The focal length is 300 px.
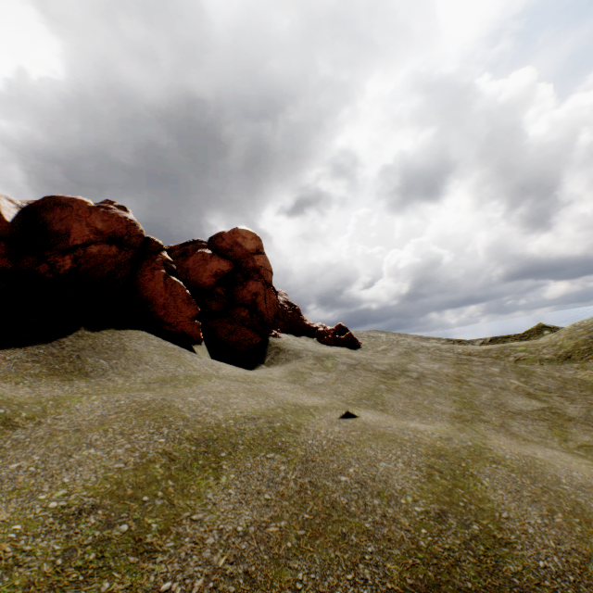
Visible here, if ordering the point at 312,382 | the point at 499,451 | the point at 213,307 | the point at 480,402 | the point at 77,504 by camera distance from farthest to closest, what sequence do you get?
the point at 213,307 > the point at 480,402 > the point at 312,382 > the point at 499,451 > the point at 77,504

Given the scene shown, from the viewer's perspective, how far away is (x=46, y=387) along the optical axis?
20.0ft

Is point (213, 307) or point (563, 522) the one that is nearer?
point (563, 522)

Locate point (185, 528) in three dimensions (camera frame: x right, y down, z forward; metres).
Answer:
(-1.21, 2.53, 3.23)

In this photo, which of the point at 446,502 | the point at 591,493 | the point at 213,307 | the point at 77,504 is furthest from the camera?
the point at 213,307

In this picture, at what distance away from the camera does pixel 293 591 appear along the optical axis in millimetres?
2885

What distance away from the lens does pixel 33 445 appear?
4008 millimetres

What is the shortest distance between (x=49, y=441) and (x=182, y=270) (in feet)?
54.4

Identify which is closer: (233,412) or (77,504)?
(77,504)

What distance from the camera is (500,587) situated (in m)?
3.36

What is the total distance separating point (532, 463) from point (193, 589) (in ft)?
22.7

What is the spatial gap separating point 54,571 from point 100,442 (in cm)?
182

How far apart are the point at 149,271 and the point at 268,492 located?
33.5ft

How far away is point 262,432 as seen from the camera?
5285 millimetres

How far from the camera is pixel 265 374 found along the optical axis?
12234mm

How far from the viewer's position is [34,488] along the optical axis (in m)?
3.29

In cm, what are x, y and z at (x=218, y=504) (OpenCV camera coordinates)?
(-96, 255, 363)

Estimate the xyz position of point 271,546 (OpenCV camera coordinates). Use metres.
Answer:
(-0.28, 2.74, 3.25)

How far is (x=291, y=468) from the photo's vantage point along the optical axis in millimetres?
4504

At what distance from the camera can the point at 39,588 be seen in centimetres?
240

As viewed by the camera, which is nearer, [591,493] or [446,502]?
[446,502]

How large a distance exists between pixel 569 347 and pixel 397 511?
3817cm

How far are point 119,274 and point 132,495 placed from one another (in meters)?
9.73
